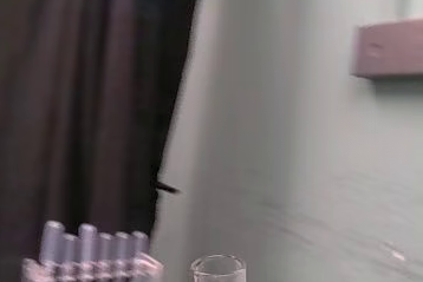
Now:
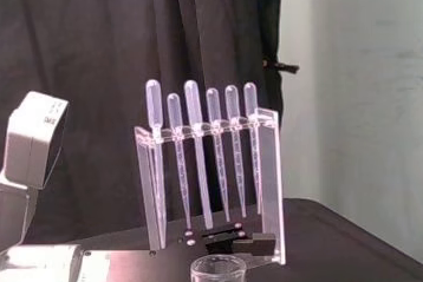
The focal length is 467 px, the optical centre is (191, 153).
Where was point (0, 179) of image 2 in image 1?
out of view
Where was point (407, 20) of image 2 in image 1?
[273, 177]
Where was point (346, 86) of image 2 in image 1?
[217, 217]
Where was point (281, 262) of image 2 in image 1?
out of view
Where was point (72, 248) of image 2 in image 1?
out of view
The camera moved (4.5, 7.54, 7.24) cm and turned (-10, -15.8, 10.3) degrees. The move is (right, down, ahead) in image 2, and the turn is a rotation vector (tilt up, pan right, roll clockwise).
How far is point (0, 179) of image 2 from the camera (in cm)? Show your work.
In image 1: out of view, so can't triangulate
Depth ≈ 26.7 cm
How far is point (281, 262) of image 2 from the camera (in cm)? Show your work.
In image 1: out of view, so can't triangulate
Depth ≈ 58.9 cm
